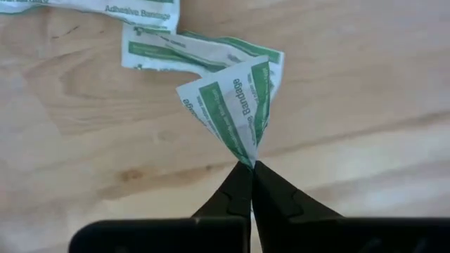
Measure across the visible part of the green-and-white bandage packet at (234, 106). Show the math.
Actual size ≈ 4.3 cm
Edge pixels: (221, 70), (255, 161)
Size in pixels = √((255 - 221)² + (161 - 70)²) = 97 px
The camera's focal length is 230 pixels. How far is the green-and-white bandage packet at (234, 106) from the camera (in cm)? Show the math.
Depth = focal length · actual size / size in pixels = 230 · 4.3 / 97 = 10.2 cm
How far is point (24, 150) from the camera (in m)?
0.15
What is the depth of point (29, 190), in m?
0.16
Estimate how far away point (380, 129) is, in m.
0.17
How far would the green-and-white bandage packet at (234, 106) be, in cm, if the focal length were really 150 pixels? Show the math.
Depth = focal length · actual size / size in pixels = 150 · 4.3 / 97 = 6.6 cm
